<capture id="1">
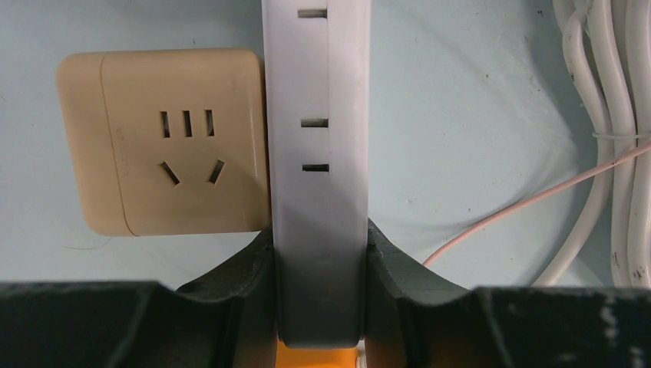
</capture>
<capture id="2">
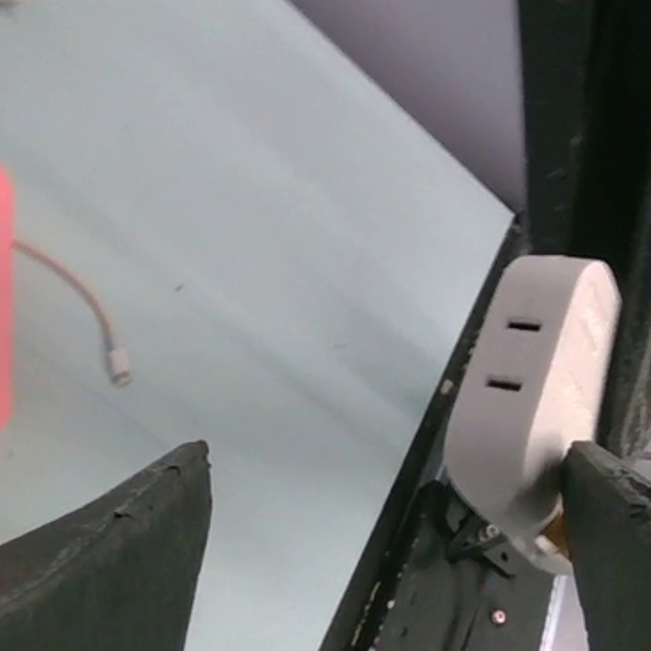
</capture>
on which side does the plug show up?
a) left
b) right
b
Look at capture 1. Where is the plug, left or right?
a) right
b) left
b
